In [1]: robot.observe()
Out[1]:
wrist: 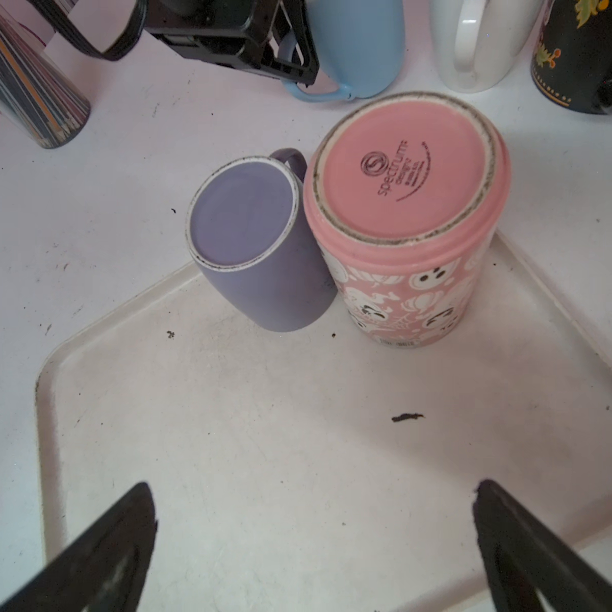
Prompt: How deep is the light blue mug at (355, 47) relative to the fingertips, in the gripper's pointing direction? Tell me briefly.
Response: 0.256 m or so.

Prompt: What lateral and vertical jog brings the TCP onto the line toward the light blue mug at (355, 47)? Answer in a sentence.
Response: Shift 0.040 m to the right and 0.135 m up.

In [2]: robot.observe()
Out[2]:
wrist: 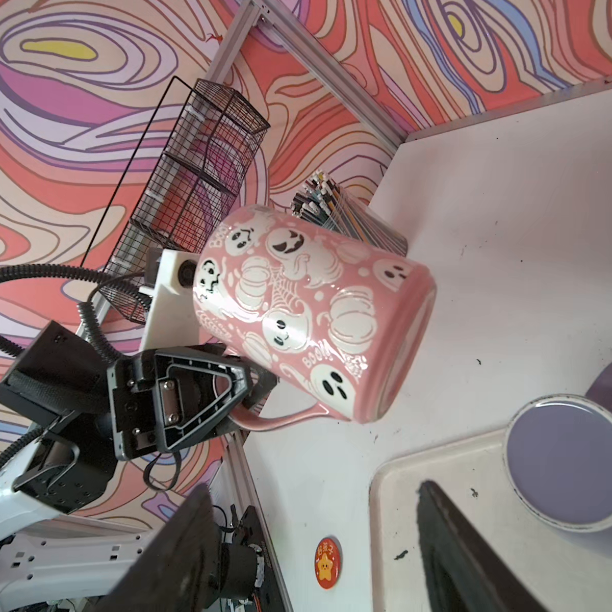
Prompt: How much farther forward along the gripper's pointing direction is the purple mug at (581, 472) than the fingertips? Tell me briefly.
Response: 0.073 m forward.

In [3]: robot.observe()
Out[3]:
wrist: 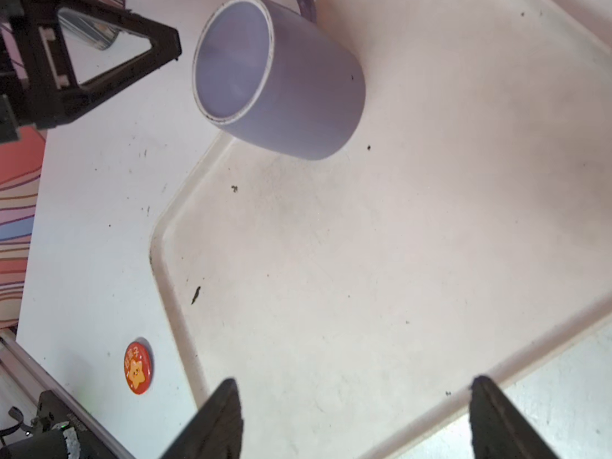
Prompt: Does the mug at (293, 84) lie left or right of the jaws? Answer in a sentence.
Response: Pretty sure it's left.

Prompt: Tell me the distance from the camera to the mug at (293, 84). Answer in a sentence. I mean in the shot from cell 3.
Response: It's about 0.213 m away.

